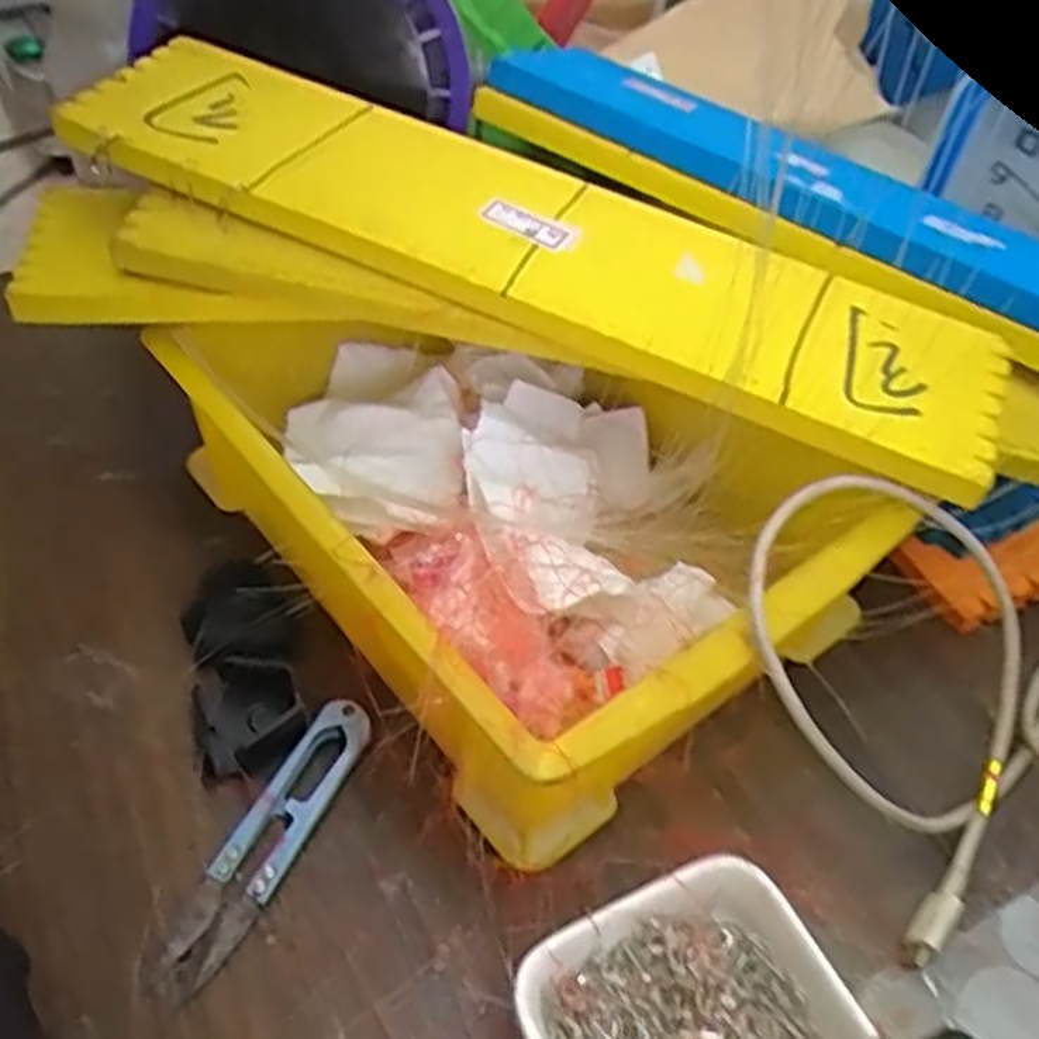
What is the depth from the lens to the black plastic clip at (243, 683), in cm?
34.5
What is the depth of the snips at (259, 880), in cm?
31.2
